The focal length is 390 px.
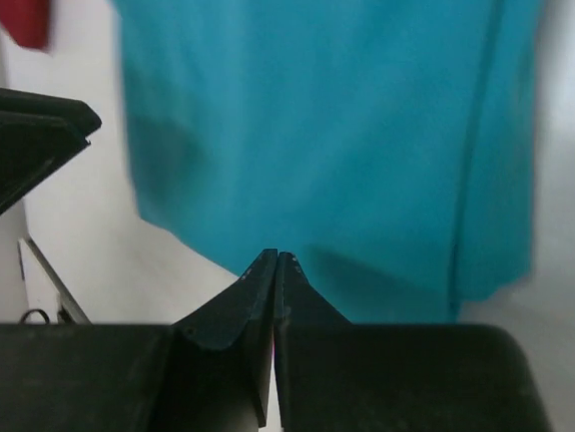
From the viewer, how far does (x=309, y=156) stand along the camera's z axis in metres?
0.206

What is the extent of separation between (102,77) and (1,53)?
340 mm

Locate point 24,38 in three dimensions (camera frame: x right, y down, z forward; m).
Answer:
(-0.281, -0.189, 0.420)

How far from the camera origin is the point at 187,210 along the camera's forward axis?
0.905 ft

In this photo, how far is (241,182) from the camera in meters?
0.230

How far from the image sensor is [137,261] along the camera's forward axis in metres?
0.393

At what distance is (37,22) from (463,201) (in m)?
0.454

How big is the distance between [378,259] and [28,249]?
734mm

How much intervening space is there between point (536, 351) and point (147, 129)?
0.272 metres

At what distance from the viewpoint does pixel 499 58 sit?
13.3 centimetres

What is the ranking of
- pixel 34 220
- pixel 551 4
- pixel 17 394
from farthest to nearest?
pixel 34 220 → pixel 551 4 → pixel 17 394

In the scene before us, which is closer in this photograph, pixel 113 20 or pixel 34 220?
pixel 113 20

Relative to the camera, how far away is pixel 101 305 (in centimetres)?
50.2

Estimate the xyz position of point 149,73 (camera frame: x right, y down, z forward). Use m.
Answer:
(-0.096, -0.099, 0.275)

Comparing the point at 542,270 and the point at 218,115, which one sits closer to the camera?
the point at 542,270

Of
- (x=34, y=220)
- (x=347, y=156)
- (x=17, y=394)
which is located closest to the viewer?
(x=17, y=394)

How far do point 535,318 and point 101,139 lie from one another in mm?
395

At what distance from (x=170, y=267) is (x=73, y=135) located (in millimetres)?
181

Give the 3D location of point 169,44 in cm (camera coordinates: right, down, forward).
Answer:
(-7.4, -10.8, 24.8)

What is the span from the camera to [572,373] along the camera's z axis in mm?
141

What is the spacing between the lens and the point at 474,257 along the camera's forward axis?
15.9 cm

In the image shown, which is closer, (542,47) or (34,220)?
(542,47)

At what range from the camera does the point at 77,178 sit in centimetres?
47.1
